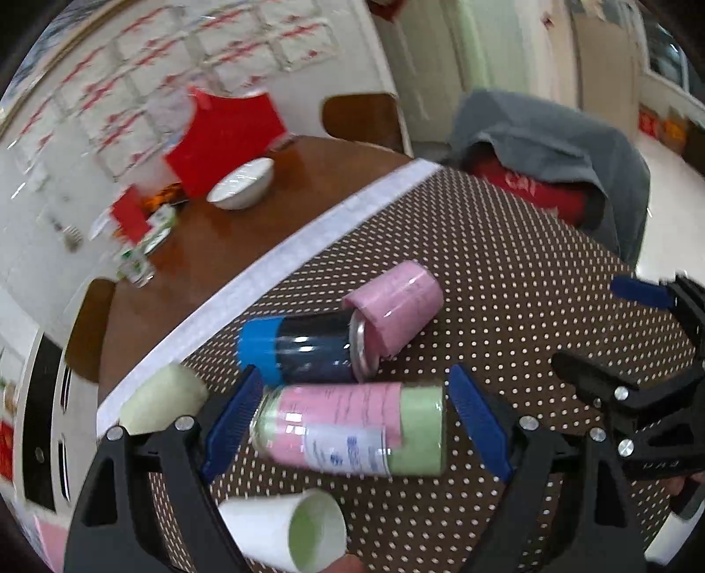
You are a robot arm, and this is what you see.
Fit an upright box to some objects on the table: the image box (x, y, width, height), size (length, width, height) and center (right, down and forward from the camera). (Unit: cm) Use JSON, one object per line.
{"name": "pink cup", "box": [343, 260, 101, 97], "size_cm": [7.3, 4.4, 6.3], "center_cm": [4.3, 2.3, 23.1]}

